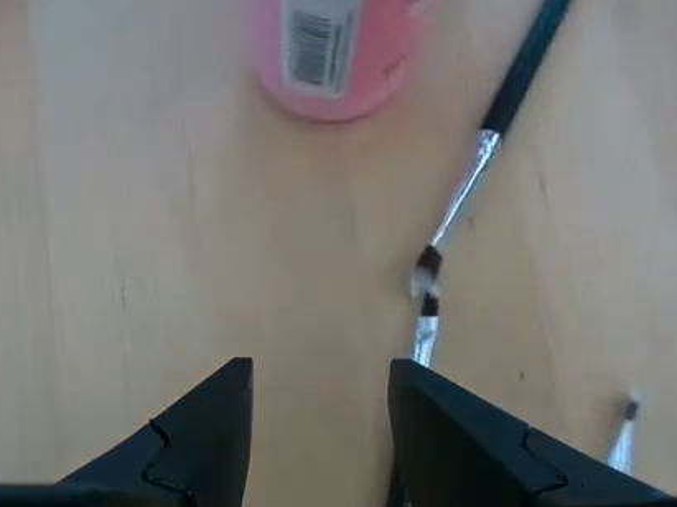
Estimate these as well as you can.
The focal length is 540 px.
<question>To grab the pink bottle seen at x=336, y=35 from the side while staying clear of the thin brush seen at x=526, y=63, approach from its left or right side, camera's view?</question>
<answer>left</answer>
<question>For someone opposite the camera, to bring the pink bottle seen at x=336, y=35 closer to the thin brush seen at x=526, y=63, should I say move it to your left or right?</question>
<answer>left</answer>
